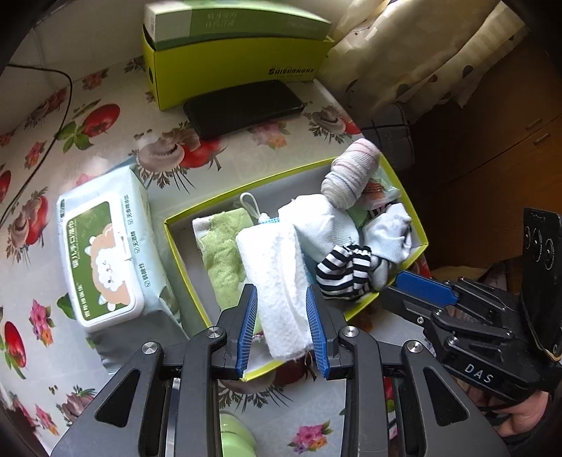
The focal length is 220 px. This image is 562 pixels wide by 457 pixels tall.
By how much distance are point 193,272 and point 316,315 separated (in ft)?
0.429

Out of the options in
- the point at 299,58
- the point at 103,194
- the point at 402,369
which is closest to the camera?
the point at 402,369

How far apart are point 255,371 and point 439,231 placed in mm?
992

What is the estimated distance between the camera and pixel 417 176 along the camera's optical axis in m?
0.799

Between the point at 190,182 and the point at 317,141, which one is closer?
the point at 190,182

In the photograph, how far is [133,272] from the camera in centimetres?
11.9

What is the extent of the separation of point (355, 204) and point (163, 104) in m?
0.278

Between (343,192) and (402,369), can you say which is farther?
(343,192)

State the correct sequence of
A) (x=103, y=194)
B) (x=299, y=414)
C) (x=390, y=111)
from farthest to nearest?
(x=390, y=111) > (x=299, y=414) > (x=103, y=194)

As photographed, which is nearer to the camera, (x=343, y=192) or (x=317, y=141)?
(x=343, y=192)

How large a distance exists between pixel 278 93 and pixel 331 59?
15.1 cm

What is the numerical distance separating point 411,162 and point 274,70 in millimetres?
598

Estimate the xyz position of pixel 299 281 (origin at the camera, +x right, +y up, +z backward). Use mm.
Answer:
(15, -34, -158)

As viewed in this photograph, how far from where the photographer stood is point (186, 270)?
0.181m

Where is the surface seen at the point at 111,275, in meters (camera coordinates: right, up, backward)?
(-0.113, -0.026, -0.112)

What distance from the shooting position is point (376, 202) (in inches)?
9.04

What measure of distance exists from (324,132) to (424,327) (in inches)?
10.97

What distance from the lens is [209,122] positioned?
0.227 m

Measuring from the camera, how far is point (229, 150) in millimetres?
235

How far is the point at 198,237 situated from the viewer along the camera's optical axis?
165 millimetres

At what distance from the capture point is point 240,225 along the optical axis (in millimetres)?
178

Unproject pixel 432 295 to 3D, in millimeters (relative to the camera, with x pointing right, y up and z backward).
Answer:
(128, -50, -143)

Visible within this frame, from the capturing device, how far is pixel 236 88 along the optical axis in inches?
9.99
